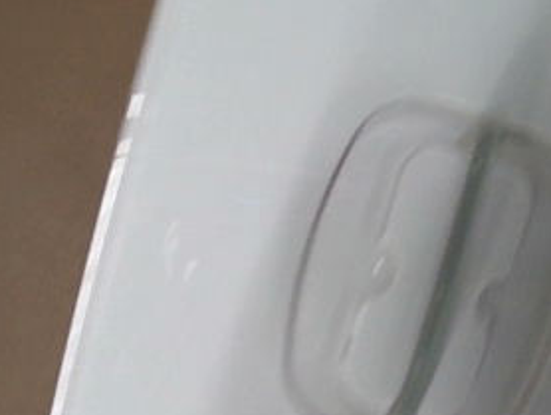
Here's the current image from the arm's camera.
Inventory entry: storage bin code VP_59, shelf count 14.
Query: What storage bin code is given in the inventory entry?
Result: Bin code VP_59
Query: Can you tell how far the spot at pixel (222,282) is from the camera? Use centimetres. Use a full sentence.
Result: The spot at pixel (222,282) has a depth from the camera of 27.2 centimetres.
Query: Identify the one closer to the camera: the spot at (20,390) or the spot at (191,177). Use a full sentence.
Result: Looking at the spot at (20,390) and the spot at (191,177), what sits nearer the lens is the spot at (191,177).
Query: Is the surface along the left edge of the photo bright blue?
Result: No, the surface along the left edge is brown.
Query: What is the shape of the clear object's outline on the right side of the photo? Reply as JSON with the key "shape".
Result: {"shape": "rounded rectangle"}
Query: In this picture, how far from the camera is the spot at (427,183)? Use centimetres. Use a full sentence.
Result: From where the picture was taken, the spot at (427,183) is about 27.3 centimetres away.
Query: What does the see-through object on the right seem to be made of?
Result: It seems to be made of clear plastic or glass.
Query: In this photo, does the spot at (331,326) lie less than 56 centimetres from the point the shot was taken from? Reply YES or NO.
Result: YES
